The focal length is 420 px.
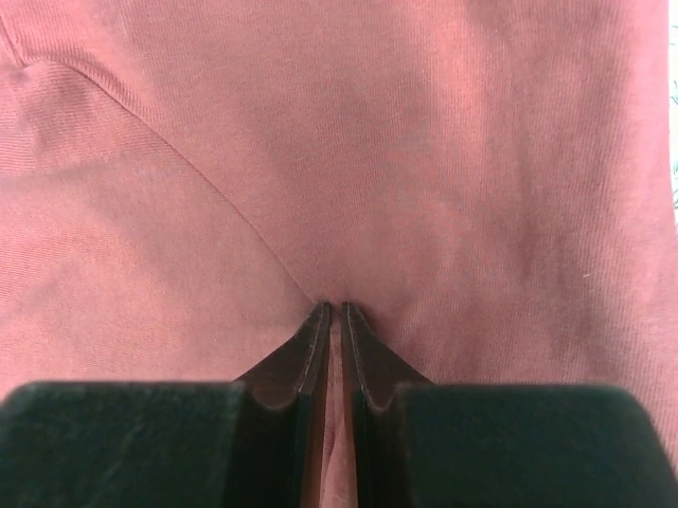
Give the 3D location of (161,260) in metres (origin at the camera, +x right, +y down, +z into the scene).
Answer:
(-0.057, 0.001, 0.133)

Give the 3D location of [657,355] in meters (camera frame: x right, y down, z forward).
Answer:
(0.079, 0.024, 0.102)

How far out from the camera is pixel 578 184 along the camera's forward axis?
10.0cm

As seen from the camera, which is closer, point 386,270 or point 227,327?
point 386,270

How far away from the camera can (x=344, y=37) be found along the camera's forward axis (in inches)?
4.01

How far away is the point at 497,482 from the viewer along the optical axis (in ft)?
0.097

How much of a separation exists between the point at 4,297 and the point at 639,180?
18.7cm

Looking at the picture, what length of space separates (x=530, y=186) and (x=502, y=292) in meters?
0.029

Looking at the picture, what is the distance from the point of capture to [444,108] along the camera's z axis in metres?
0.105

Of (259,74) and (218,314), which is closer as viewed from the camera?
(259,74)

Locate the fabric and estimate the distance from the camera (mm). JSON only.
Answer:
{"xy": [424, 138], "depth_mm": 109}

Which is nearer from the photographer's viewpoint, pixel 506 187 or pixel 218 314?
pixel 506 187

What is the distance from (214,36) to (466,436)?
0.360 feet

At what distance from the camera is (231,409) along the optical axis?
3.6cm

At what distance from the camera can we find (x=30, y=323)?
0.464 ft

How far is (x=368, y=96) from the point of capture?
0.352 feet

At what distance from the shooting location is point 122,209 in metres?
0.124
